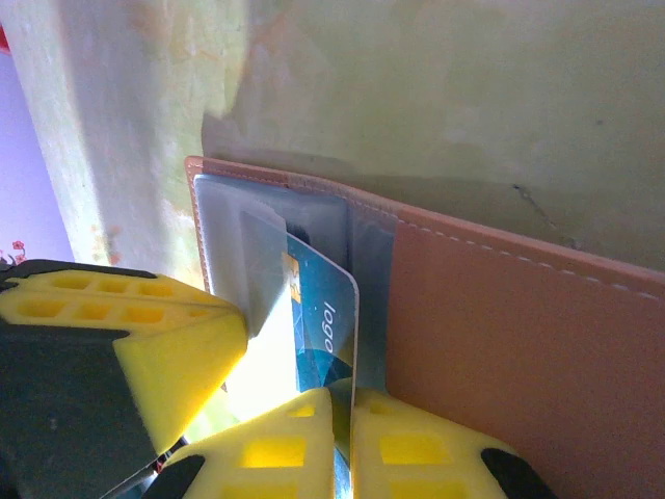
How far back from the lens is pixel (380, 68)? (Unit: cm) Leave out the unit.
7.9
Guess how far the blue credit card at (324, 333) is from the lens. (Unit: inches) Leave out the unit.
3.6
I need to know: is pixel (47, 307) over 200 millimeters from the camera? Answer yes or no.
No
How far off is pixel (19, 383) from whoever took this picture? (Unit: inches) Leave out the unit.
3.5
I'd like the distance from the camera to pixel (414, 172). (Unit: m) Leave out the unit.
0.081
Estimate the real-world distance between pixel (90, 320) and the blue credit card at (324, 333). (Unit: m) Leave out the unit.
0.062
